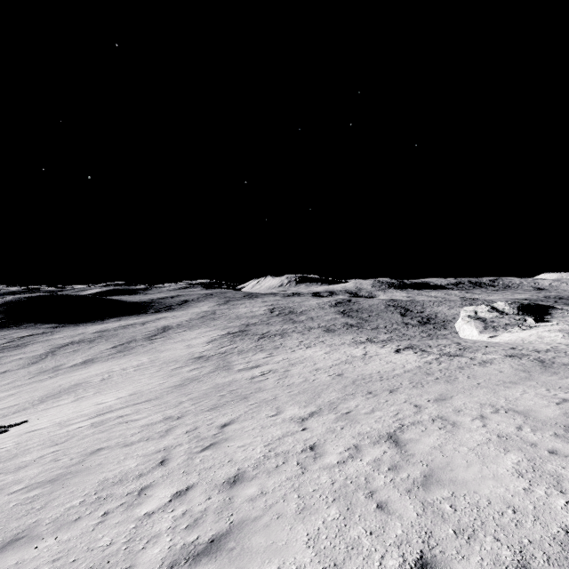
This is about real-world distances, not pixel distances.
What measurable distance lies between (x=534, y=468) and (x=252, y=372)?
57.6 feet

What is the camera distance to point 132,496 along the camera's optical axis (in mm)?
6277

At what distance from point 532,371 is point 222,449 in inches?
563

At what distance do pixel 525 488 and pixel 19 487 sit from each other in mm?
11556

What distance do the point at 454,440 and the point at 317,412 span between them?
4.56 meters

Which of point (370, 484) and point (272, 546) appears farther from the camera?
point (370, 484)

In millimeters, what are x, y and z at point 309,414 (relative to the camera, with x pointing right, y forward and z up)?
(916, 10281, -4707)

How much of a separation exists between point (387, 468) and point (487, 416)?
4.33 meters

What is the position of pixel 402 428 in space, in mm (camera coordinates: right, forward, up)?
(3390, 8188, -4132)

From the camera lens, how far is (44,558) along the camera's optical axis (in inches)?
186

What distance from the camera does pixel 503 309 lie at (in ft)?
146

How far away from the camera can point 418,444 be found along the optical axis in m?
7.10

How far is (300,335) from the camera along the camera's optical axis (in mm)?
47344

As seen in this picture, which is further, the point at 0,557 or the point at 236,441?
the point at 236,441

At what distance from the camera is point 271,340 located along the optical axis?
4369 centimetres

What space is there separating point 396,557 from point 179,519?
3814mm

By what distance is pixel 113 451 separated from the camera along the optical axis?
29.7ft

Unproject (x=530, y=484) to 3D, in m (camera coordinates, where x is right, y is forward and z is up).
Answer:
(4.34, 5.03, -3.54)

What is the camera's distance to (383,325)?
2199 inches

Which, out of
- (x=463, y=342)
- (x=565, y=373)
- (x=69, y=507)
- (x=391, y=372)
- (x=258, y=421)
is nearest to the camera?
(x=69, y=507)

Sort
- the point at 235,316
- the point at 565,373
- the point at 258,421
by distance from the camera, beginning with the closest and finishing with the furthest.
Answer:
the point at 258,421, the point at 565,373, the point at 235,316

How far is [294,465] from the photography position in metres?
6.74

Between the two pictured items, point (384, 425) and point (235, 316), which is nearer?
point (384, 425)
